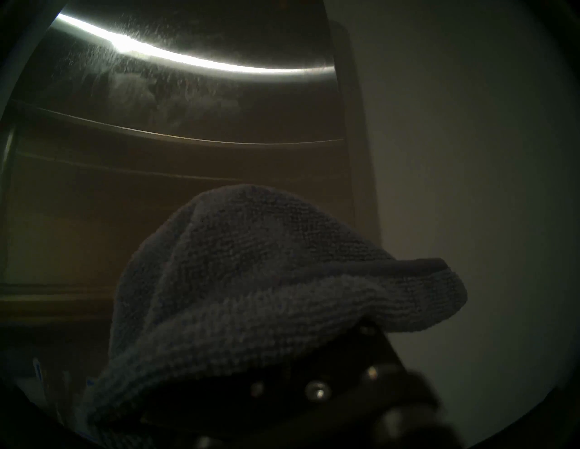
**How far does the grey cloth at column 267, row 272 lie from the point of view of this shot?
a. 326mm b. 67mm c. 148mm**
b

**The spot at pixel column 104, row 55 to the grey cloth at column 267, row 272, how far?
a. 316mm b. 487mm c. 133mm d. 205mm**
d

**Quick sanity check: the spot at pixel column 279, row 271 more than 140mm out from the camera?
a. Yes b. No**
b

